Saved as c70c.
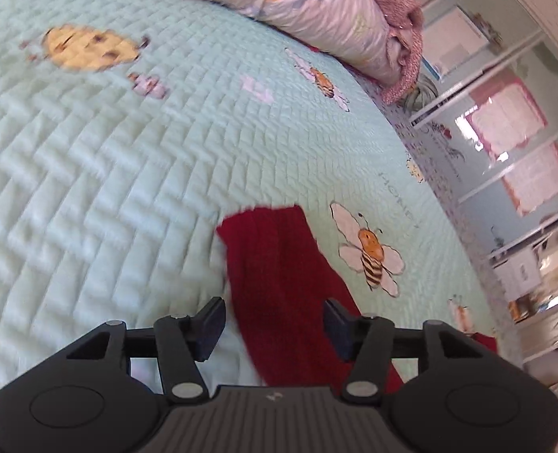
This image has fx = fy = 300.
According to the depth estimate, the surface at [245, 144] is 9 inches from the camera.
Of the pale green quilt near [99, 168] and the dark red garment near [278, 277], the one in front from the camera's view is the pale green quilt.
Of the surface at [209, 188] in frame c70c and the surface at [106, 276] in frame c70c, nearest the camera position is the surface at [106, 276] in frame c70c.
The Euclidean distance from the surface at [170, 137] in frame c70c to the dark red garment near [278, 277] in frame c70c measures 4 inches.
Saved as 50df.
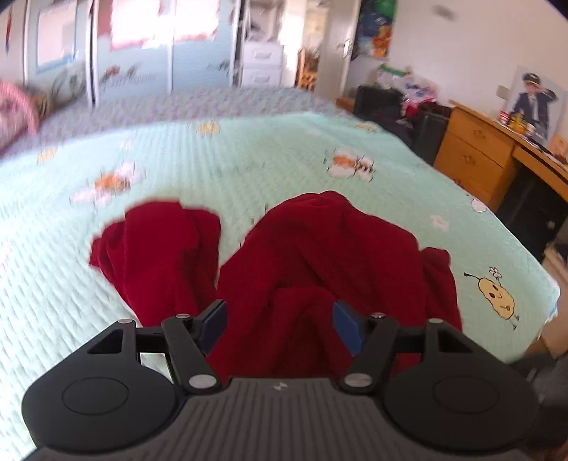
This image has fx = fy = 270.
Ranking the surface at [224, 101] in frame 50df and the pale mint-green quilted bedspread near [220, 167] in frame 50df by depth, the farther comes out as the surface at [224, 101] in frame 50df.
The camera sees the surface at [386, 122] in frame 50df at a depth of 59 inches.
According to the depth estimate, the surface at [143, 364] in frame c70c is 4 inches from the camera.
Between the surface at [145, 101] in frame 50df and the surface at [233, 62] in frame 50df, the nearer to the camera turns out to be the surface at [145, 101] in frame 50df.
